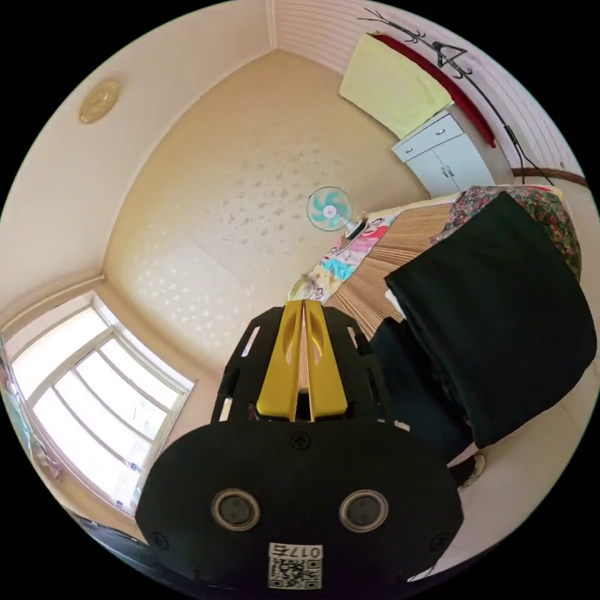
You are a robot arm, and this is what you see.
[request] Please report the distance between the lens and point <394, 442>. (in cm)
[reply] 4.2cm
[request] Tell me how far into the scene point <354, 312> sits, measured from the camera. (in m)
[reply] 0.727m
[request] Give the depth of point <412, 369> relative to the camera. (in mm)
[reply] 268mm
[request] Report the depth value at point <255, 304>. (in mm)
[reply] 1846mm
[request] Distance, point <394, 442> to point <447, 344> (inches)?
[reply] 8.9in
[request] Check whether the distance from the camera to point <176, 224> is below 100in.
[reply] yes
